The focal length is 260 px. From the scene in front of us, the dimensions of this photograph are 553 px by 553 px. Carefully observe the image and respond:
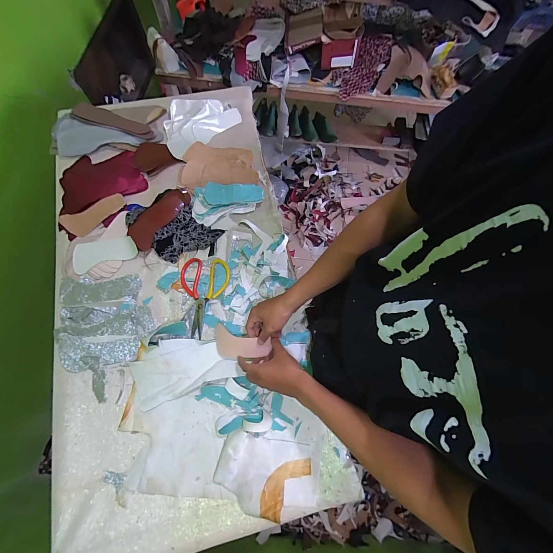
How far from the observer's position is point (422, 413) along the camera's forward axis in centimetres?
26.5

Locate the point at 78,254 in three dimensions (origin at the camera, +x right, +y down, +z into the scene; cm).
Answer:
(-49.9, -5.6, 66.0)

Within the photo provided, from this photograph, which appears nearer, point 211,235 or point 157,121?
point 211,235

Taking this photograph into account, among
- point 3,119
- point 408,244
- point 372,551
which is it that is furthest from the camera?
point 372,551

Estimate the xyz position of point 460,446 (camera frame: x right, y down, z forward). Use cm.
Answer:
(15.4, 14.2, 21.9)

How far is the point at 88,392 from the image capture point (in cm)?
59.1

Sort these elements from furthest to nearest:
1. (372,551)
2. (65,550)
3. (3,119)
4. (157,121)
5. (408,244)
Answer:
(372,551), (3,119), (157,121), (65,550), (408,244)

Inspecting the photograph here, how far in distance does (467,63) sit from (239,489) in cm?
168.7

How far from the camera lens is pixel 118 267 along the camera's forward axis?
2.232 feet

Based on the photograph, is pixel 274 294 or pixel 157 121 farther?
pixel 157 121

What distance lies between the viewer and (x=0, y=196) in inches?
36.89

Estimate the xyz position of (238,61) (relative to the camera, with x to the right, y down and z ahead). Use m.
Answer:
(-0.150, -0.842, 1.026)

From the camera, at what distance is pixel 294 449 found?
57.3 centimetres

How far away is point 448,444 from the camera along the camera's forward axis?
0.227m

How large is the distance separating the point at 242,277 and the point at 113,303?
0.323 m

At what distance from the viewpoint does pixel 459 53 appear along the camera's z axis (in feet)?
3.653

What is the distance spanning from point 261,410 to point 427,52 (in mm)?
1516

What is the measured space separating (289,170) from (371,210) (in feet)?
4.683

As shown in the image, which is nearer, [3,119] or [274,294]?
[274,294]

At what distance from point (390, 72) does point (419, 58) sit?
11.0 centimetres

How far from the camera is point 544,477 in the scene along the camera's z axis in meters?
0.164

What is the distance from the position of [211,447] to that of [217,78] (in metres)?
1.287

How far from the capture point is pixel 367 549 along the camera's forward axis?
1.025m
